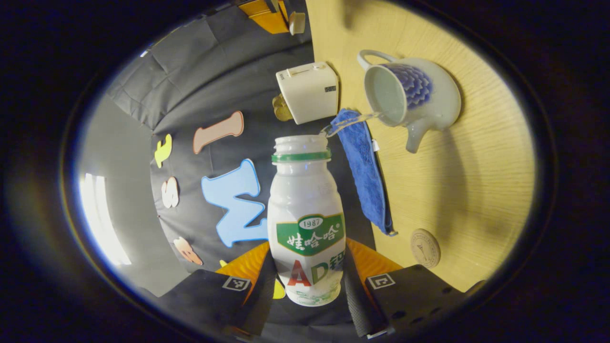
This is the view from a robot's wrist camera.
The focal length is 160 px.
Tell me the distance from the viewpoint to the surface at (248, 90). 50.8 centimetres
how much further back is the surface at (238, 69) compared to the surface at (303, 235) 38.7 centimetres
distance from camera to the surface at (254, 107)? 53.1 centimetres
